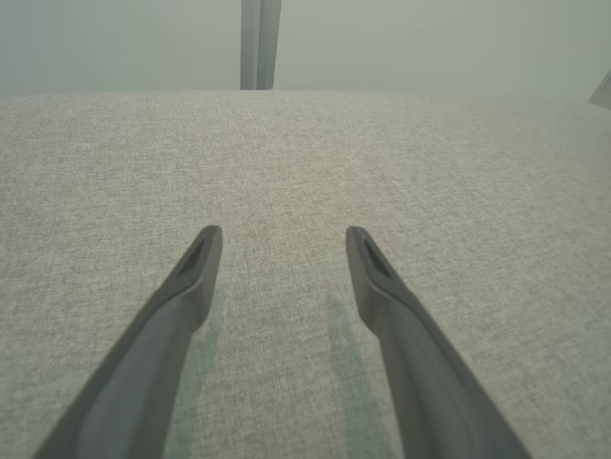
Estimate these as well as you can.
the depth at the surface at (470,252)?
Its depth is about 0.159 metres.
Estimate the distance from the camera to the surface at (356,423).
0.098 metres from the camera.
Relative to the camera, is the surface at (316,348) farther off than the surface at (596,155)? (yes/no)
No.
How far into the scene is the surface at (226,400), counting from the camera?
About 0.095 metres from the camera.
Between the surface at (226,400) and the surface at (172,229), what's the distance?
Somewhere around 0.076 metres.
Please tell me the depth of the surface at (172,229) as seen from the camera.
Around 0.137 metres.
